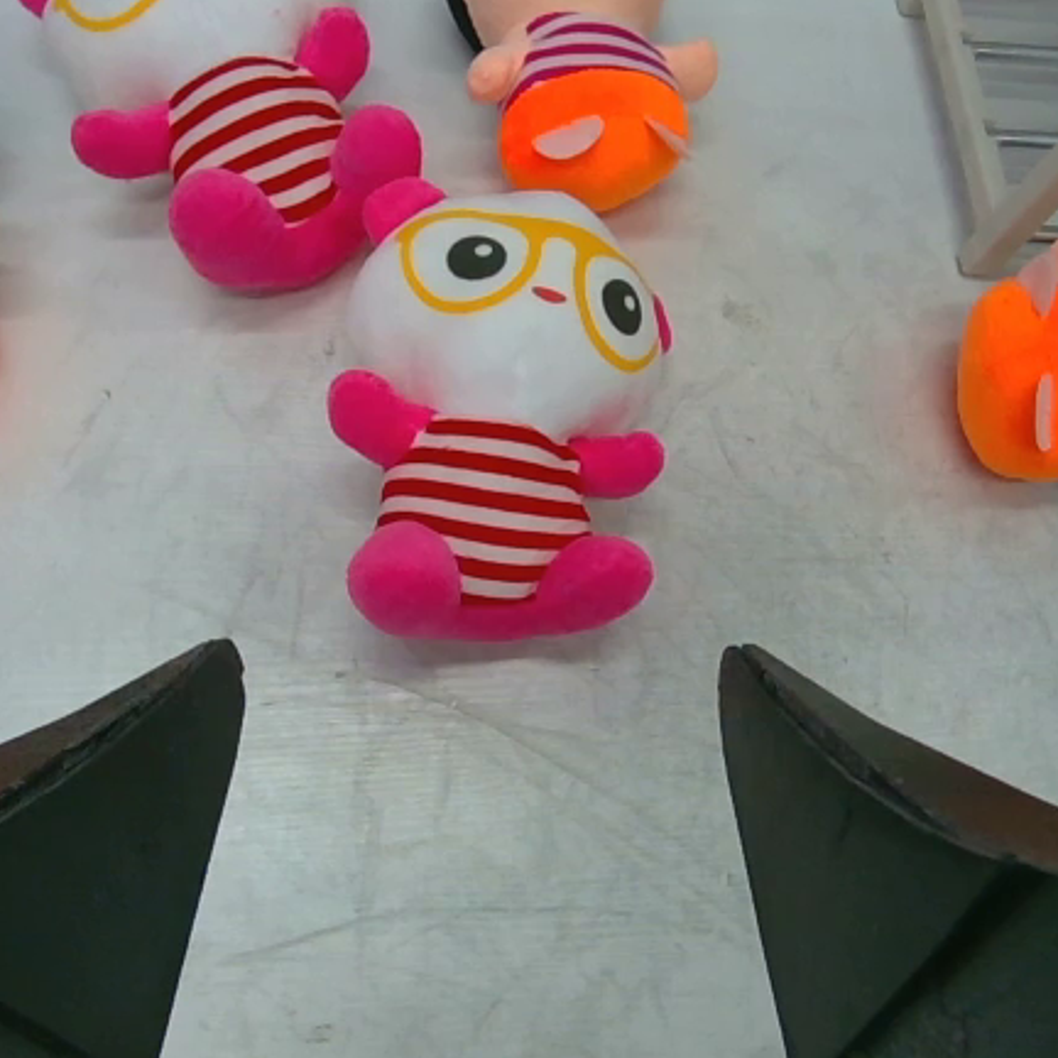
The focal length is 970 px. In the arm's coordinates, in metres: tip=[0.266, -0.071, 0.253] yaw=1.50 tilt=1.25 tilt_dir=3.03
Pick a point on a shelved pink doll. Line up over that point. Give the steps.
Shelved pink doll: at (214, 64)
Spot straight below the gripper: (424, 809)
Offset right in the image ≈ -0.103 m
Offset up in the image ≈ 0.282 m
Image right, in the arm's axes = (cos(yaw), sin(yaw)) = (cos(1.50), sin(1.50)) = (0.071, 0.997)
Image up, in the arm's axes = (-sin(yaw), cos(yaw)) = (-0.997, 0.071)
Move = offset right * image right + offset up * image up = -0.103 * (0.071, 0.997) + 0.282 * (-0.997, 0.071) = (-0.288, -0.083) m
Goal = tip + move = (0.266, -0.071) + (-0.288, -0.083) = (-0.022, -0.154) m
Distance to move = sqrt((-0.288)^2 + (-0.083)^2) = 0.300 m
Lined up before the move (within 0.02 m)? 0.300 >= 0.02, so no
